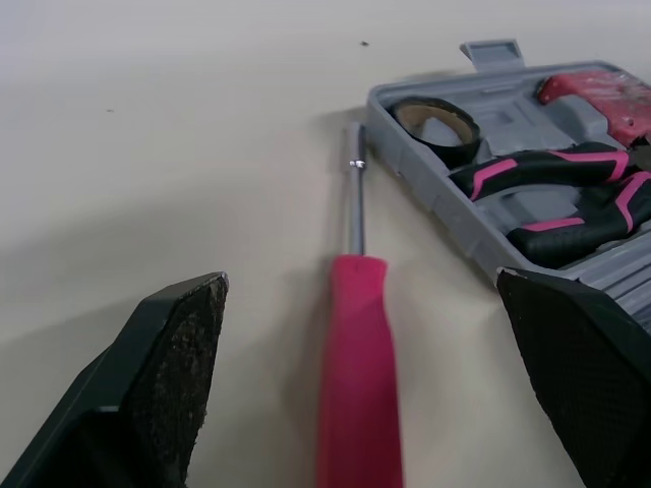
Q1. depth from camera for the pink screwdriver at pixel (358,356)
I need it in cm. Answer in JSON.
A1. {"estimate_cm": 10.6}

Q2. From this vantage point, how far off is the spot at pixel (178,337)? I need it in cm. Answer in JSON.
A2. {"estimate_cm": 7.0}

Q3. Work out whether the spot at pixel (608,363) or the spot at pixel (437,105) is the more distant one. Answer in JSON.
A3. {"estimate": "spot at pixel (437,105)"}

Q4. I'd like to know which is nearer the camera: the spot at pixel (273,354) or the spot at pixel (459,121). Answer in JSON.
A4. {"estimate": "spot at pixel (273,354)"}

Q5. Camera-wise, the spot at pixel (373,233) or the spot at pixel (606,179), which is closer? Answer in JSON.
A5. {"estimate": "spot at pixel (373,233)"}

